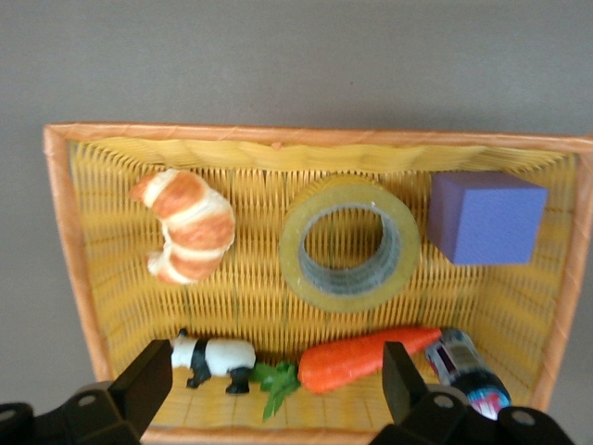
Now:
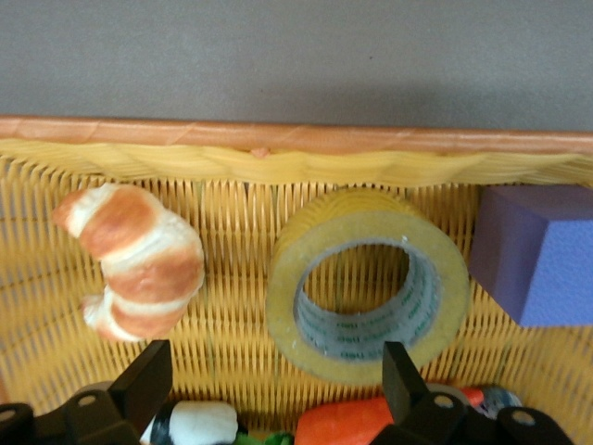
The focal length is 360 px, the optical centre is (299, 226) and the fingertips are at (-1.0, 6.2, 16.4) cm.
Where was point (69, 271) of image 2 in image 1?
[136, 235]
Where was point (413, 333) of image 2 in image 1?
[383, 274]
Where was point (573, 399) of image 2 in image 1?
[510, 335]
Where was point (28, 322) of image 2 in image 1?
[108, 270]
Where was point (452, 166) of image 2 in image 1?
[405, 156]
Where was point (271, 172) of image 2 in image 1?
[282, 162]
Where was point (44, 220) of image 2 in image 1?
[122, 196]
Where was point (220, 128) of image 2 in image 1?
[253, 129]
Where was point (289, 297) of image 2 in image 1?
[295, 246]
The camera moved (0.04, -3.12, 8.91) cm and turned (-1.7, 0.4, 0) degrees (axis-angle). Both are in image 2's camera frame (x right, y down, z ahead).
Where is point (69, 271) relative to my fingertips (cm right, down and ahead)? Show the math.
In image 1: (136, 235)
Lens distortion: small
Without the rotation = (136, 235) rotated by (1.7, -0.4, 0) degrees = (133, 224)
Disparity in x = 133 - 69 = 64 px
Pixels from centre = 133 - 299 = -166 px
Depth = (focal length · move right - pixels from centre · move ahead) / disparity = (360 · 0.04 - (-166) · 8.91) / 64 = (14.4 - (-1479.06)) / 64 = 1493.46 / 64 = 23.3 cm
Right of the camera = (x - centre x) · depth / focal length = (69 - 299) · 23.3 / 360 = -14.9 cm
Down from the camera = (y - centre y) · depth / focal length = (271 - 226) · 23.3 / 360 = 2.9 cm
Offset = (right, down, depth) - fingertips = (-14.9, 2.9, 23.3) - (-1.0, 6.2, 16.4) = (-13.9, -3.3, 6.9) cm
Between the fingers? no
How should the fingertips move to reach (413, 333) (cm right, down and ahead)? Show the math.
In image 1: (383, 274)
Lens distortion: small
Without the rotation = (383, 274) rotated by (1.7, -0.4, 0) degrees = (380, 263)
Disparity in y = 263 - 333 = -70 px
Pixels from centre = 263 - 226 = 37 px
Depth = (focal length · move down - pixels from centre · move ahead) / disparity = (360 · (-3.12) - 37 · 8.91) / (-70) = (-1123.2 - 329.67) / (-70) = -1452.87 / (-70) = 20.8 cm
Right of the camera = (x - centre x) · depth / focal length = (413 - 299) · 20.8 / 360 = 6.6 cm
Down from the camera = (y - centre y) · depth / focal length = (333 - 226) · 20.8 / 360 = 6.2 cm
Offset = (right, down, depth) - fingertips = (6.6, 6.2, 20.8) - (-1.0, 6.2, 16.4) = (7.6, 0.0, 4.4) cm
Between the fingers? no
